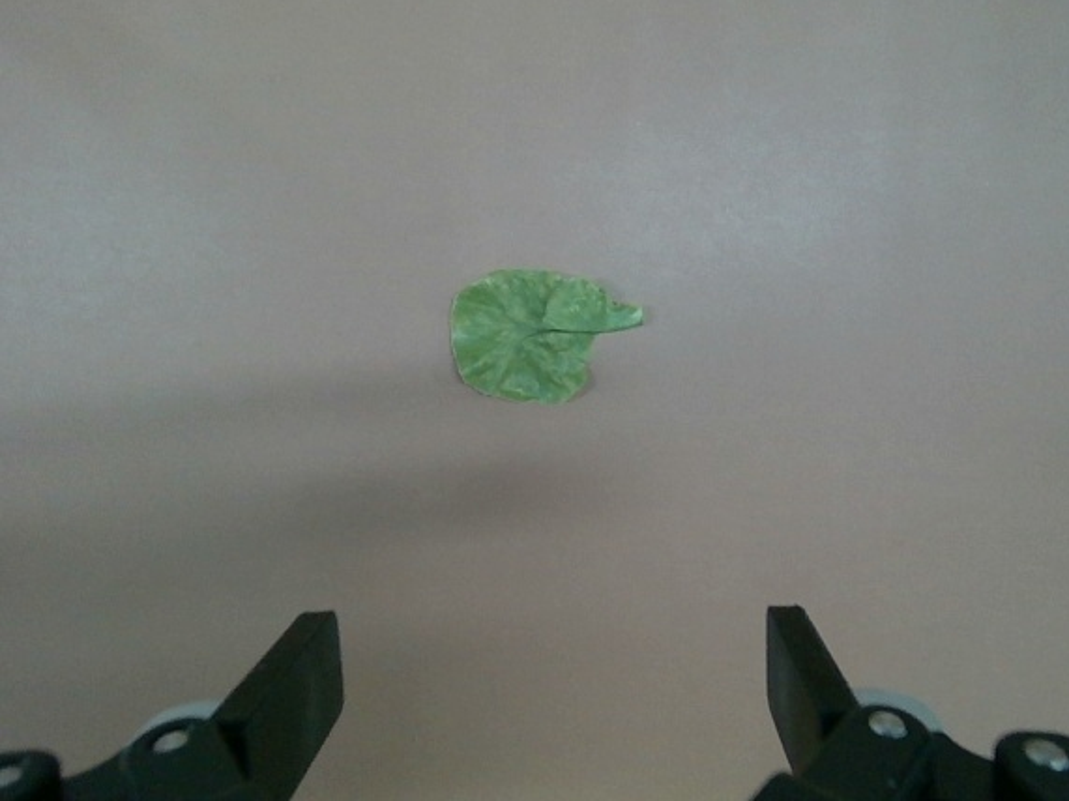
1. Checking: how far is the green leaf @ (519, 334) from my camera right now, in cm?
56.1 cm
